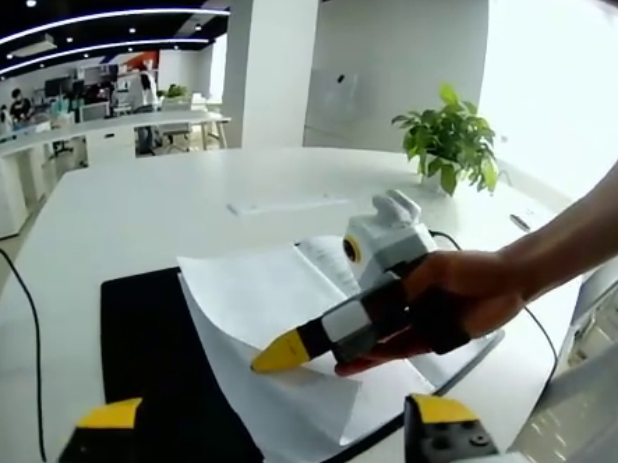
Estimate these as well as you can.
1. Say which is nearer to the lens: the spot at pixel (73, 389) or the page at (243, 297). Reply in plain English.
I'd say the spot at pixel (73, 389).
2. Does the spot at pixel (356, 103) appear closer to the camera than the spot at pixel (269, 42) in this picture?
No.
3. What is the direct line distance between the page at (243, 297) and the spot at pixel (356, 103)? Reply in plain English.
I get 3262 mm.
